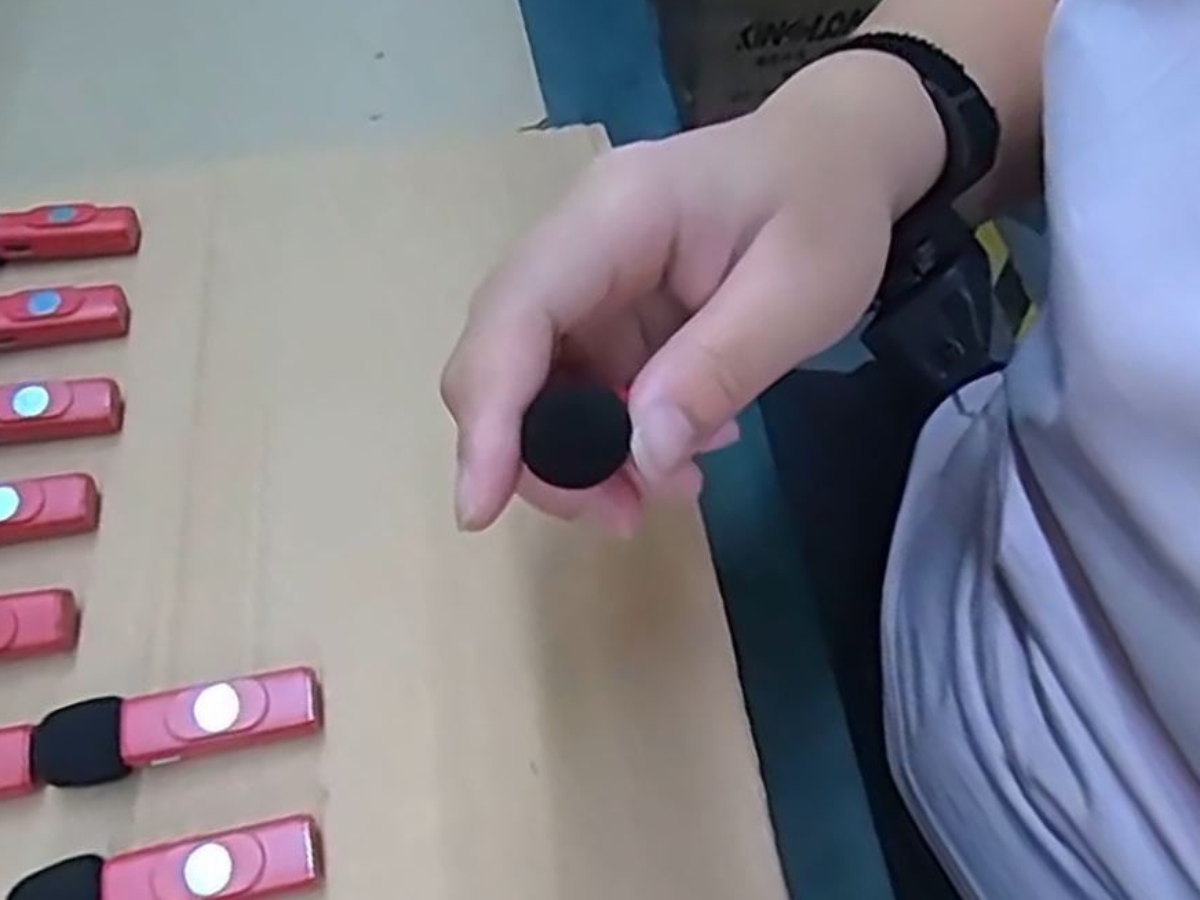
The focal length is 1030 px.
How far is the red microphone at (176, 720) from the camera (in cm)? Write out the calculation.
Edges: (30, 753), (322, 704)
Actual span across the view ≈ 7.2 cm
Span in the image = √((322 − 30)² + (753 − 704)²) = 296 px
Distance from the camera = focal length × actual span ÷ span in the image = 1030 × 7.2 ÷ 296 = 25.1 cm
